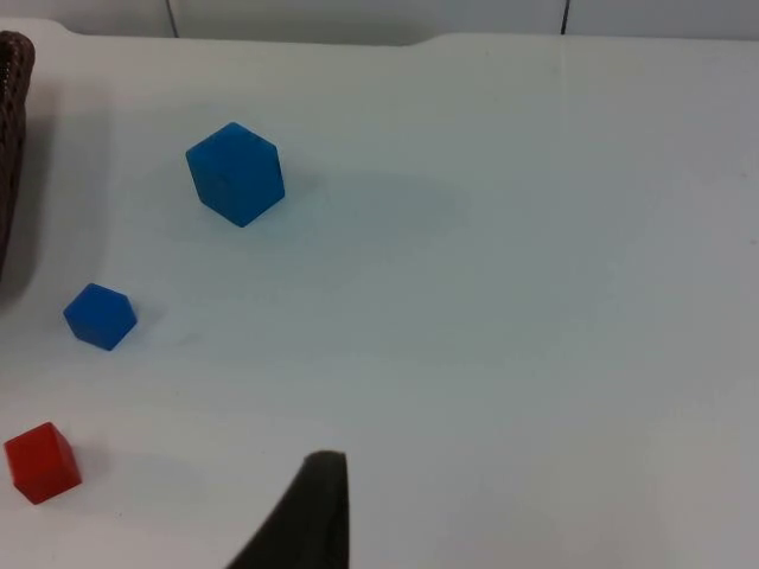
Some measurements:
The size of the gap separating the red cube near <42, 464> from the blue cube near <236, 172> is 202 mm.
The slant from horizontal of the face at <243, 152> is 2°.
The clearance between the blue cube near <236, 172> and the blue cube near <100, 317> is 106 mm.
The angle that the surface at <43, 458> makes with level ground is 3°.
